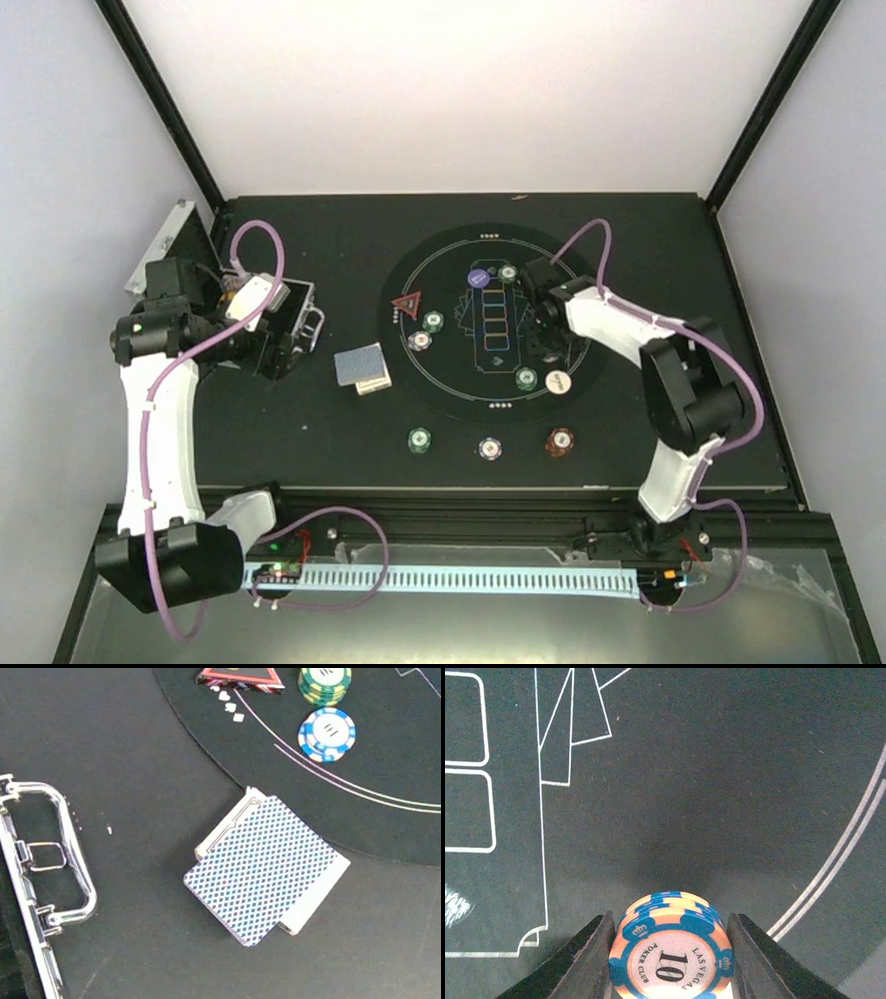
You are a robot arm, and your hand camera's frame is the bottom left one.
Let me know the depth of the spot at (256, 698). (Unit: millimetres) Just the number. 384
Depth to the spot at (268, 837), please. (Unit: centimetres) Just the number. 30.9
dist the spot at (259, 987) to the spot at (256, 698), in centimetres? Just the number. 22.6
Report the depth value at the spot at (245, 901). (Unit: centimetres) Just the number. 29.5
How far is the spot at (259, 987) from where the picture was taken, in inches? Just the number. 12.3
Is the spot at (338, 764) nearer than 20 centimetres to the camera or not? no
